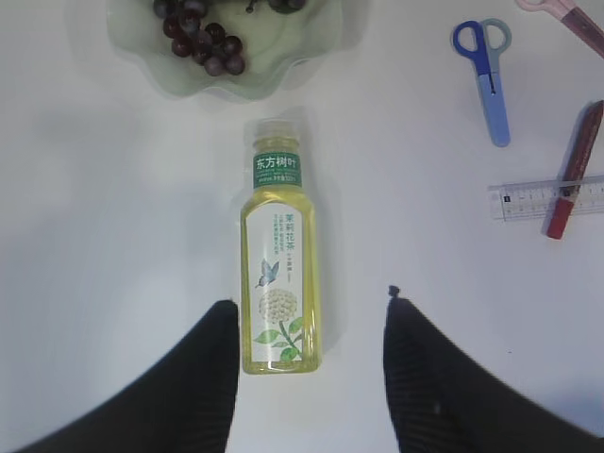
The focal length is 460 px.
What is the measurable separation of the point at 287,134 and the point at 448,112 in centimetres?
15.5

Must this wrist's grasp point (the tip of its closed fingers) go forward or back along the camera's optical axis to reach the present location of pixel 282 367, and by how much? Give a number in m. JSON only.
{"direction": "forward", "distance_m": 0.222}

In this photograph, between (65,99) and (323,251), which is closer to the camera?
(323,251)

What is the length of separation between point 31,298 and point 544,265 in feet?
1.499

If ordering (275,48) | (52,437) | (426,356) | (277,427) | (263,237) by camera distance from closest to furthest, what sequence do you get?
1. (52,437)
2. (426,356)
3. (263,237)
4. (277,427)
5. (275,48)

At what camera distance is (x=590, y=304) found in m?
0.395

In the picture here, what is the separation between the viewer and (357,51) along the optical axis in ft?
1.471

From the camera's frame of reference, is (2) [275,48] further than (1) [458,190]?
Yes

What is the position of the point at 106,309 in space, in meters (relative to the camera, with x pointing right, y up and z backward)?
(-0.177, -0.088, -0.421)

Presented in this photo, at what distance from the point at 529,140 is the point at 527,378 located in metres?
0.207

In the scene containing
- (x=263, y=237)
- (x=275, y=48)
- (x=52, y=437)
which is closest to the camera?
(x=52, y=437)

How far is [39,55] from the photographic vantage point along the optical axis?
46.9cm

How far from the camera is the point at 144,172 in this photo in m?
0.441

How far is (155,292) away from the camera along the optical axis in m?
0.421

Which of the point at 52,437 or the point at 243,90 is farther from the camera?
the point at 243,90

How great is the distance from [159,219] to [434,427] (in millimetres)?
386

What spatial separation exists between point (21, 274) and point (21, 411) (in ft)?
0.395

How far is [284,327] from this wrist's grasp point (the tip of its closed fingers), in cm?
23.4

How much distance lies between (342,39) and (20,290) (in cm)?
38.2

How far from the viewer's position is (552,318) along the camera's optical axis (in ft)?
1.295

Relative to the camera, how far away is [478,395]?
0.248 ft

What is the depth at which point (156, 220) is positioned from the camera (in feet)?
1.417

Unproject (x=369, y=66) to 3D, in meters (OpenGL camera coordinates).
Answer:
(0.064, 0.138, -0.445)

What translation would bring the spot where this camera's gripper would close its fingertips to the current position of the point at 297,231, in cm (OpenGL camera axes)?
(-0.6, 1.6, -24.1)

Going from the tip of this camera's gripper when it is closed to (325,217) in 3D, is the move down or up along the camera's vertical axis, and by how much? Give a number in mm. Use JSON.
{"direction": "up", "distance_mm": 26}

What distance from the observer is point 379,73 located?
17.44 inches

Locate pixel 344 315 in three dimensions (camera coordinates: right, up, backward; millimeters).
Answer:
(37, -91, -406)
